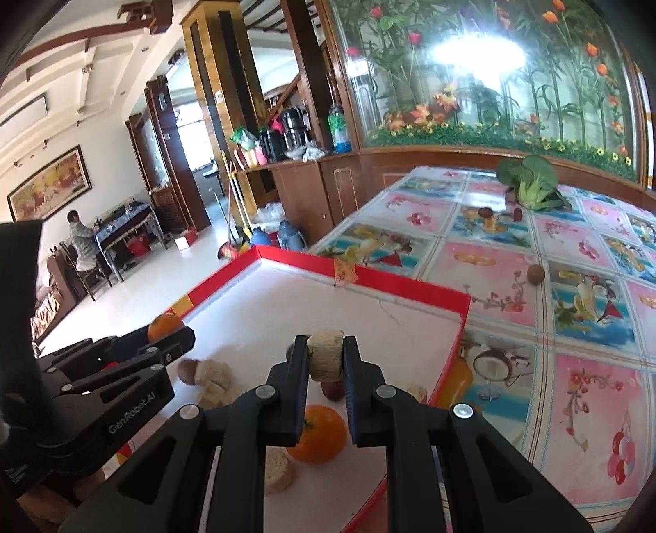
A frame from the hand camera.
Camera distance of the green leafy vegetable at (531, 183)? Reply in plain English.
Relative to the camera, the green leafy vegetable at (531, 183) sits at a depth of 314 mm.
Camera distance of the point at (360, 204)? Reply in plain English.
Relative to the camera, the point at (360, 204) sits at a depth of 1538 mm.
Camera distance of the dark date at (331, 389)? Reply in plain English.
Relative to the camera, the dark date at (331, 389) sits at a depth of 148 mm.
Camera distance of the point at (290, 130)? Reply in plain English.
Relative to the camera, the point at (290, 130) sits at a depth of 1587 mm.
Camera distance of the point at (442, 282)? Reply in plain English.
Relative to the camera, the point at (442, 282) sits at a depth of 246 mm.
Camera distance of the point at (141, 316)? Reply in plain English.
Relative to the camera, the point at (141, 316) sits at a depth of 1723 mm.
